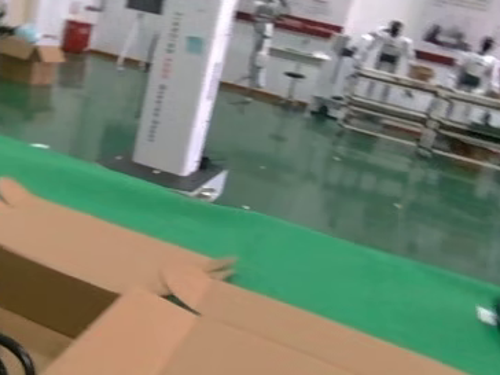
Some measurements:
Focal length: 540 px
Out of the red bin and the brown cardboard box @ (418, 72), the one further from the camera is the red bin.
